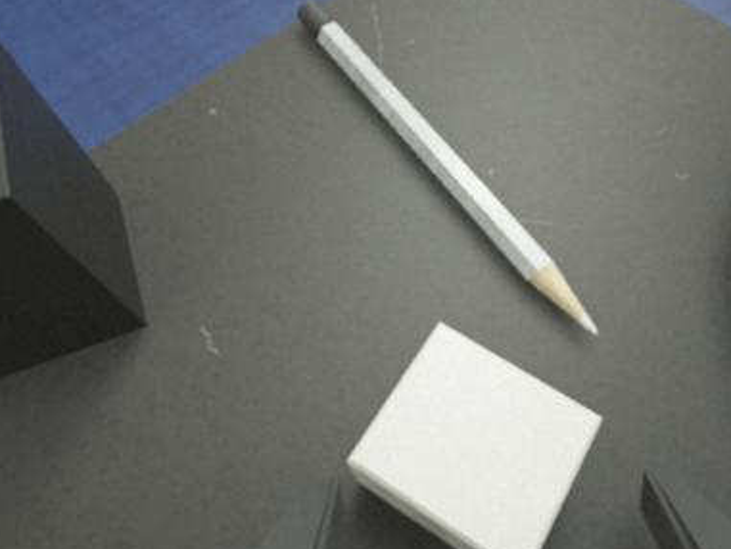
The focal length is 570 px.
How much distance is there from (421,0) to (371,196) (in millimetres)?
84

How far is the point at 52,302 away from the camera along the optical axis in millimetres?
127

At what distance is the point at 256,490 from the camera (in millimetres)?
129

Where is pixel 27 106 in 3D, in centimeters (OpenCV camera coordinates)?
(-6.7, -3.4, 12.3)

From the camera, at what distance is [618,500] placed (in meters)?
0.121

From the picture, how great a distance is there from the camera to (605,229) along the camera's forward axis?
0.153 metres

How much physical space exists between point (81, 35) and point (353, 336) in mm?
141

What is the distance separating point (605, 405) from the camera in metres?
0.131

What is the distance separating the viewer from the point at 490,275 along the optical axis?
14.9 centimetres

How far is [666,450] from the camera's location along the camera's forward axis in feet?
0.411

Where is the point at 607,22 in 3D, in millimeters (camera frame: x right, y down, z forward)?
(84, -87, 190)

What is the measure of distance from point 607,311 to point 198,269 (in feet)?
0.349

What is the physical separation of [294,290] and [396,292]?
1.03 inches

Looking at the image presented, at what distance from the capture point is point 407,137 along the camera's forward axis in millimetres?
165
